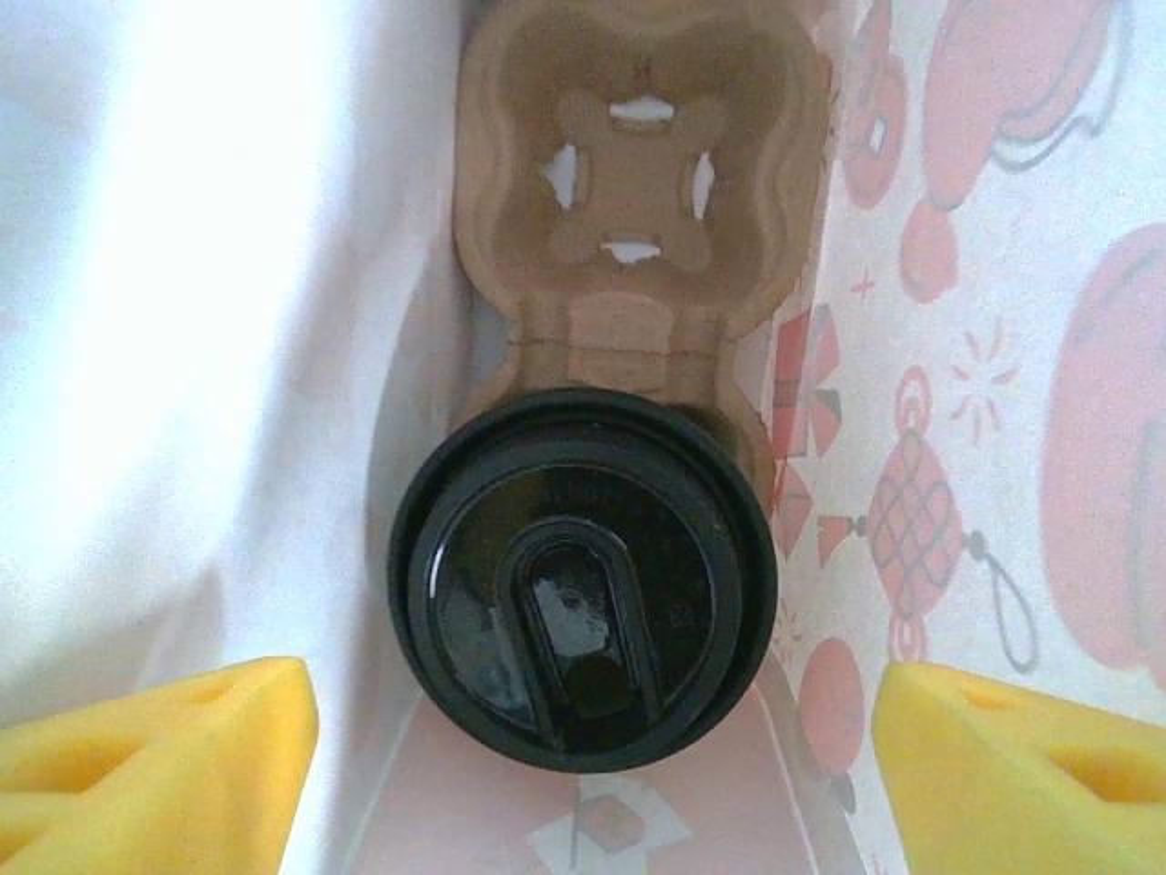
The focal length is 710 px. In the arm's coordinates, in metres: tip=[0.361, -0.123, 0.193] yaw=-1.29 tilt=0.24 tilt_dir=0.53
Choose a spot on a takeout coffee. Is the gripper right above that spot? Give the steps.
Takeout coffee: pixel (583, 575)
Where the gripper would land: (610, 537)
Gap right in the image ≈ -0.006 m
Gap up in the image ≈ -0.009 m
Image right, in the arm's axes = (cos(yaw), sin(yaw)) = (cos(-1.29), sin(-1.29)) = (0.277, -0.961)
Image up, in the arm's axes = (-sin(yaw), cos(yaw)) = (0.961, 0.277)
Move = gap right × image right + gap up × image up = -0.006 × (0.277, -0.961) + (-0.009) × (0.961, 0.277) = (-0.010, 0.003) m
Target = tip + move = (0.361, -0.123) + (-0.010, 0.003) = (0.351, -0.120) m
Length of the move = √((-0.010)² + 0.003²) = 0.010 m
Lined up (within 0.02 m)? 0.010 < 0.02, so yes
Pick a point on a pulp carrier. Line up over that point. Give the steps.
Pulp carrier: pixel (629, 164)
Where the gripper would land: (610, 537)
Gap right in the image ≈ 0.001 m
Gap up in the image ≈ 0.089 m
Image right, in the arm's axes = (cos(yaw), sin(yaw)) = (cos(-1.29), sin(-1.29)) = (0.277, -0.961)
Image up, in the arm's axes = (-sin(yaw), cos(yaw)) = (0.961, 0.277)
Move = gap right × image right + gap up × image up = 0.001 × (0.277, -0.961) + 0.089 × (0.961, 0.277) = (0.086, 0.024) m
Target = tip + move = (0.361, -0.123) + (0.086, 0.024) = (0.447, -0.099) m
Length of the move = √(0.086² + 0.024²) = 0.089 m
Lined up before the move (within 0.02 m)? 0.089 ≥ 0.02, so no
